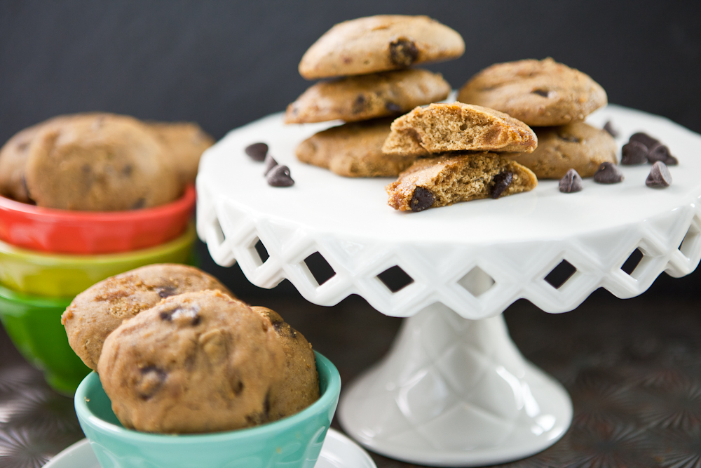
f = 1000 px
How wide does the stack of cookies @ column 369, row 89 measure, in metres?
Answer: 0.072 m
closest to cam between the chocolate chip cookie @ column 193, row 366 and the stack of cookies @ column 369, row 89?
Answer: the chocolate chip cookie
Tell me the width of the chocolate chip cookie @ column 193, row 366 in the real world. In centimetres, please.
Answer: 5.9 cm
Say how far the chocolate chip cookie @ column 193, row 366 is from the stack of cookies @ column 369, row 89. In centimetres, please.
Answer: 13.0 cm
